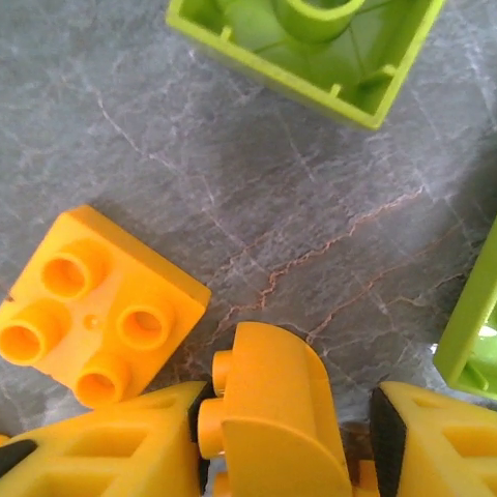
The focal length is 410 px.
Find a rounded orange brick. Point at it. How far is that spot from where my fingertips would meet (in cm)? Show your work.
Where the fingertips would meet: pixel (293, 400), depth: about 9.4 cm
Rounded orange brick: pixel (273, 398), depth: about 6.9 cm
Ahead = object depth - fingertip depth = 6.9 - 9.4 = -2.5 cm
Right of the fingertips: about -0.4 cm
Down from the fingertips: about -1.0 cm
Distance = sqrt(ahead^2 + right^2 + down^2) = sqrt((-2.5)^2 + (-0.4)^2 + (-1.0)^2) = 2.7 cm
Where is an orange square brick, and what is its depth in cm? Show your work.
Pixel: (97, 304)
Opposite edges: (25, 268), (164, 361)
Apparent size = sqrt((164 - 25)^2 + (361 - 268)^2) = 167 px
True size: about 3.1 cm
Distance = focal length * true size / apparent size = 410 * 3.1 / 167 = 7.6 cm
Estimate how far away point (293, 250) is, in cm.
8.5
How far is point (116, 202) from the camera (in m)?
0.081
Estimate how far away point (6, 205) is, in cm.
8.0
